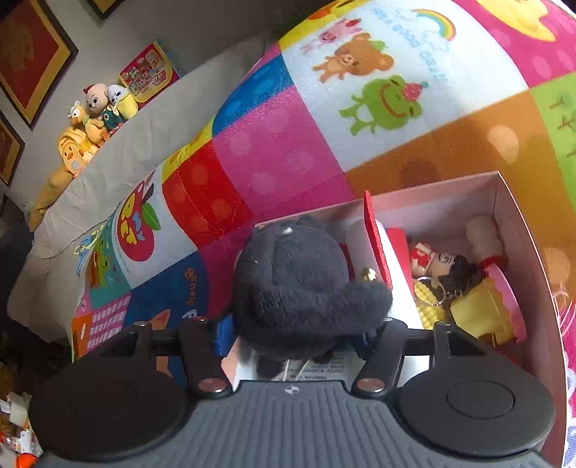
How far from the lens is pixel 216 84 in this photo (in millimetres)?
692

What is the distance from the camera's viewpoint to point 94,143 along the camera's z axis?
3.392 feet

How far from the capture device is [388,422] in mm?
44

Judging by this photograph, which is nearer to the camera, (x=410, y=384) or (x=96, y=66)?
(x=410, y=384)

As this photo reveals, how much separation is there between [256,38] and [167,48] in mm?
449

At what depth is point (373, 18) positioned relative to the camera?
7.12 inches

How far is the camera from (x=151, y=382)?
2.07 inches

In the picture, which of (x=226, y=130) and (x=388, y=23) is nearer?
(x=388, y=23)

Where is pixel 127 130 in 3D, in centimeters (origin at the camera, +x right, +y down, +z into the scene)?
(-62.5, -43.0, 82.3)

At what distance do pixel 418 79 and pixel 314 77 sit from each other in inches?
3.67

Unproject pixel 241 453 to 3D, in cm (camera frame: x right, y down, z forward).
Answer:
(-0.9, 3.8, 3.6)

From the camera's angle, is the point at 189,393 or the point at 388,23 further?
the point at 388,23

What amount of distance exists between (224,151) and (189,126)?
26.23 inches

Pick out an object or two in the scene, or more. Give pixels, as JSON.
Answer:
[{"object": "black plush toy", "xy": [299, 284]}, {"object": "small doll", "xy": [443, 263]}, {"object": "yellow cup", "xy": [486, 310]}, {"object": "corn keychain", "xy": [428, 302]}]

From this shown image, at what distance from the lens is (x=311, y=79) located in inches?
8.38

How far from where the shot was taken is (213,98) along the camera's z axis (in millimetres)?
721

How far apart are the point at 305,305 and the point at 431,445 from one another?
0.227 ft

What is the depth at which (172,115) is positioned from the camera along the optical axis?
768mm
